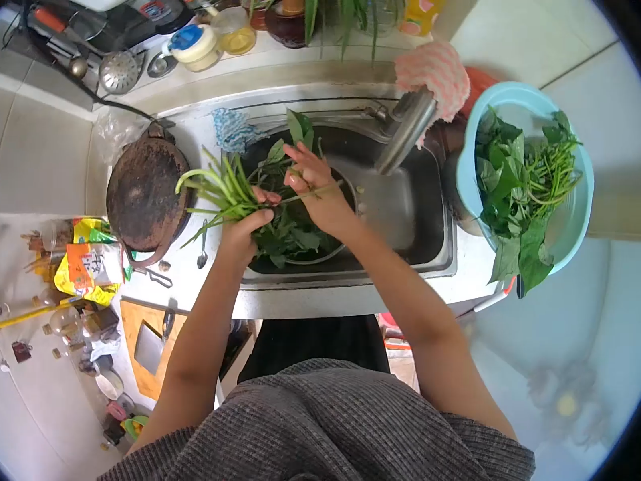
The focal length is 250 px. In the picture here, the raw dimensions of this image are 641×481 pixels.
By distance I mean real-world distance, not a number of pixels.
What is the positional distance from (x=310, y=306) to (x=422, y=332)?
33.3cm

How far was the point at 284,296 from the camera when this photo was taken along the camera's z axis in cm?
57.2

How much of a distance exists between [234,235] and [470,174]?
0.329m

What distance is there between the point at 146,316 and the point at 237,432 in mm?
568

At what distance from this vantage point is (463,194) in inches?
11.11

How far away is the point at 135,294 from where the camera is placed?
570 mm

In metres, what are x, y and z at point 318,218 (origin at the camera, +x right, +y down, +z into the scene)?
(-0.003, -0.030, 0.336)

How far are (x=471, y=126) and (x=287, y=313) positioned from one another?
1.752 feet

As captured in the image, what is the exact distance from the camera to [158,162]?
1.474ft

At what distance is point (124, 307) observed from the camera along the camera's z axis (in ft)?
1.810

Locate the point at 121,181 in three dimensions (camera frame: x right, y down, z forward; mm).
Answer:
(-477, -143, 440)

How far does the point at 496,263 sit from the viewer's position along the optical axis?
276mm

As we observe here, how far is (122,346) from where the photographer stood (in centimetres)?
57.2

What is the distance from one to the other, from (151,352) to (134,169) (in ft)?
1.711

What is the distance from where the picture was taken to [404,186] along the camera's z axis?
704 mm

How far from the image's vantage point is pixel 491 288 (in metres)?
0.562

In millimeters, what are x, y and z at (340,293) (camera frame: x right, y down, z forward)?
(47, 125, 572)
